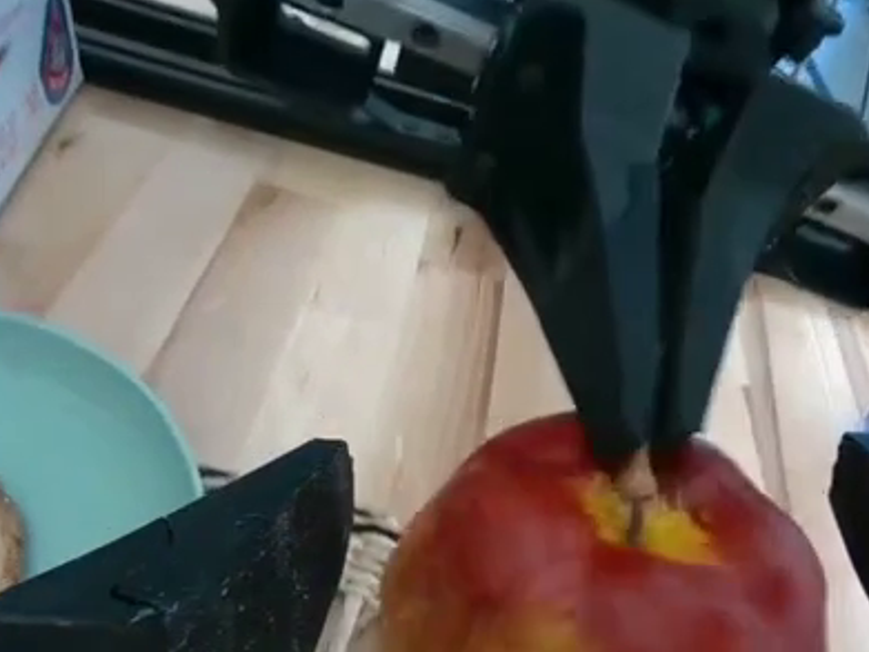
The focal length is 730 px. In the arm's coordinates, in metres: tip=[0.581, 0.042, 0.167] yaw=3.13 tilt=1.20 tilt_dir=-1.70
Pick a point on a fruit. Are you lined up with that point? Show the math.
Fruit: at (605, 570)
Where the gripper would land, going straight down: (587, 482)
Offset right in the picture ≈ 0.001 m
Offset up in the picture ≈ -0.016 m
Picture right, in the arm's axes = (cos(yaw), sin(yaw)) = (cos(3.13), sin(3.13)) = (-1.000, 0.012)
Picture up, in the arm's axes = (-sin(yaw), cos(yaw)) = (-0.012, -1.000)
Move = offset right × picture right + offset up × picture up = 0.001 × (-1.000, 0.012) + (-0.016) × (-0.012, -1.000) = (-0.001, 0.016) m
Goal = tip + move = (0.581, 0.042) + (-0.001, 0.016) = (0.580, 0.058) m
Distance to move = √((-0.001)² + 0.016²) = 0.016 m
Lined up (within 0.02 m)? 0.016 < 0.02, so yes
